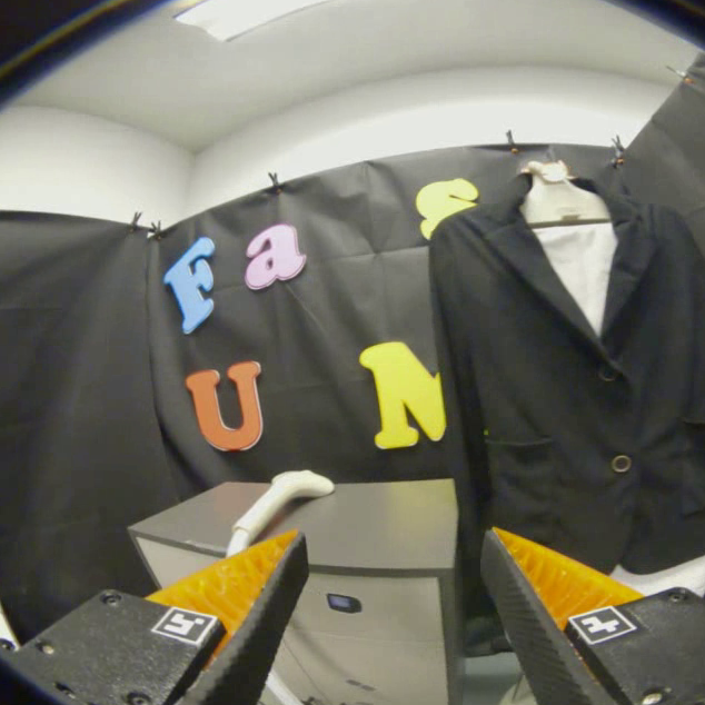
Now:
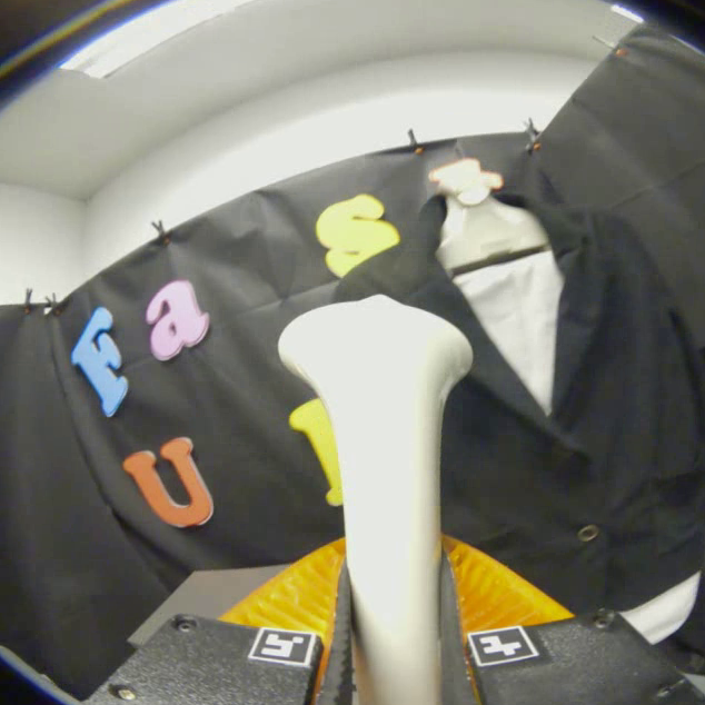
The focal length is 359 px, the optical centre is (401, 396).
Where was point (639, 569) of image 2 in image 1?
[664, 524]
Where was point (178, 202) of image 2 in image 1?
[287, 165]
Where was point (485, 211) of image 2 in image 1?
[562, 188]
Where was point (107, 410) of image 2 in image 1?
[186, 328]
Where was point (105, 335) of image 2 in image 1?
[203, 260]
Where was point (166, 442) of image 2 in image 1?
[235, 363]
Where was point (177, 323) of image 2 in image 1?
[275, 259]
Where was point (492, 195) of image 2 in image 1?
[570, 180]
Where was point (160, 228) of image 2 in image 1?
[275, 179]
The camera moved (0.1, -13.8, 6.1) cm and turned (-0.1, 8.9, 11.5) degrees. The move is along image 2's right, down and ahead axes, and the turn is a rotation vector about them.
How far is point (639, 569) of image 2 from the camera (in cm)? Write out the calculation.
Same point in image 1: (664, 524)
Lens distortion: too large to triangulate
Estimated depth ~ 33.2 cm
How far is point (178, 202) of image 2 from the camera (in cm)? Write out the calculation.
Same point in image 1: (287, 165)
Lens distortion: too large to triangulate
Estimated depth ~ 80.0 cm
